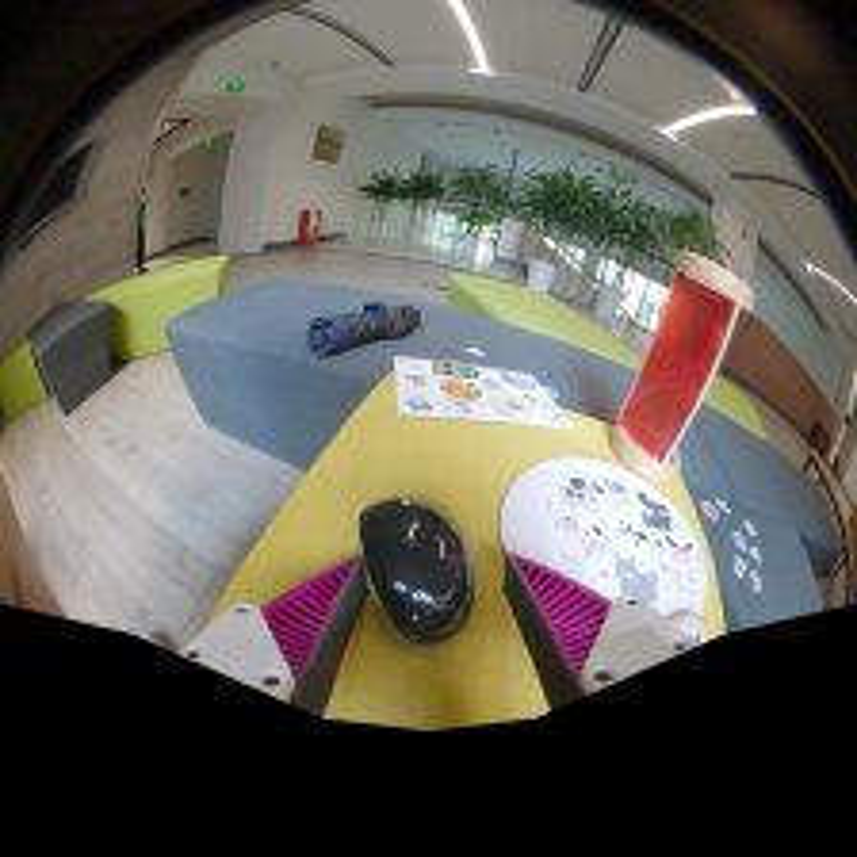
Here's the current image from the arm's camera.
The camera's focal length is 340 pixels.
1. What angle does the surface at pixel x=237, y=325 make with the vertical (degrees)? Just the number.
88
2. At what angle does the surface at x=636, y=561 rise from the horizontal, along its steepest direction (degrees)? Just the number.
2
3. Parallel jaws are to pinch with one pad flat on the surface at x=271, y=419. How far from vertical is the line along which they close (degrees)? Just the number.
79
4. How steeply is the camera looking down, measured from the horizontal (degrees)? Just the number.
36
